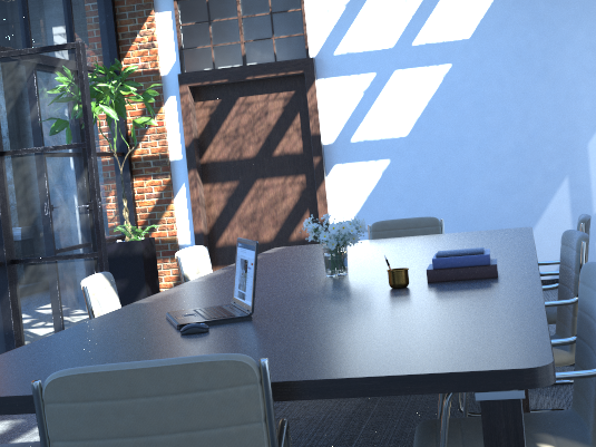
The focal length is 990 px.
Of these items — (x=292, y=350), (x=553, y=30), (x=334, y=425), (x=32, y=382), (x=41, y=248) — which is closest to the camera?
(x=32, y=382)

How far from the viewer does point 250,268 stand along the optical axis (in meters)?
3.66

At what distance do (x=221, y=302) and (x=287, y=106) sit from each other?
5.87 m

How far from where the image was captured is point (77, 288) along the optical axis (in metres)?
7.58

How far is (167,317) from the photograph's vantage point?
150 inches

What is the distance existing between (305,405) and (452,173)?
4361 millimetres

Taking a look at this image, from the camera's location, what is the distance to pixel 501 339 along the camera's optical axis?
2.72 meters

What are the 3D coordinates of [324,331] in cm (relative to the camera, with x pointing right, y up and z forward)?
(9, -35, 316)

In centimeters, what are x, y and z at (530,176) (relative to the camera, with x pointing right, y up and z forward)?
(221, 44, 932)

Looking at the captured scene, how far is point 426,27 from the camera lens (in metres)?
9.44

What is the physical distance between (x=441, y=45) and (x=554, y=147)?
4.75 feet

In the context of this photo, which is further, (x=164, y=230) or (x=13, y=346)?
(x=164, y=230)

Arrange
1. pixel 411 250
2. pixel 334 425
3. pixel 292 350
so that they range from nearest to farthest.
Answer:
pixel 292 350 < pixel 334 425 < pixel 411 250

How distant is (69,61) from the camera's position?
747cm

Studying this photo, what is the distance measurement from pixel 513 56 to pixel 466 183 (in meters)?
1.28

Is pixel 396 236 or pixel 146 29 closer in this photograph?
pixel 396 236

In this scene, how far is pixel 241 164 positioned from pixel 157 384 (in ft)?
25.6

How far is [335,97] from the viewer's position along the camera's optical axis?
9680 mm

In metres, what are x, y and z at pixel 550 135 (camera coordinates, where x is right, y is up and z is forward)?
(2.39, 0.83, 9.26)

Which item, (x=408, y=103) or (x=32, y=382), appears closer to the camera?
(x=32, y=382)

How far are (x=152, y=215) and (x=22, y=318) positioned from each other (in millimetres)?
2642

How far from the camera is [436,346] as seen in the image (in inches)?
107

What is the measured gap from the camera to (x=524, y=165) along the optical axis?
9.33m
